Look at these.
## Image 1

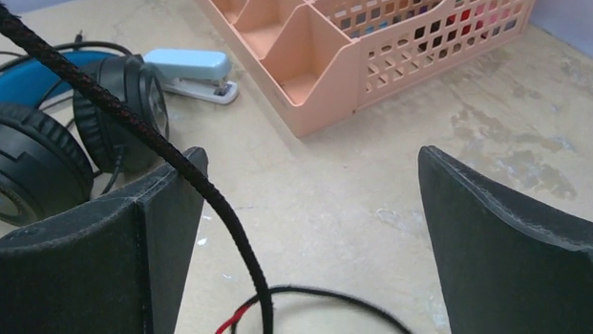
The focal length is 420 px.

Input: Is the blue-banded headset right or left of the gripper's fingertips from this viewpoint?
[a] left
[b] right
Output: a
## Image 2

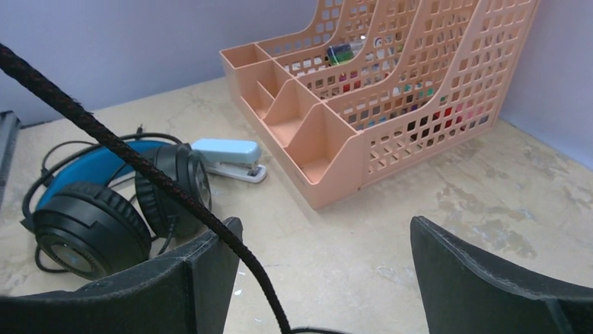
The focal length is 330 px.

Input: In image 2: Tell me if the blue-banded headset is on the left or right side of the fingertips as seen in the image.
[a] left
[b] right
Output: a
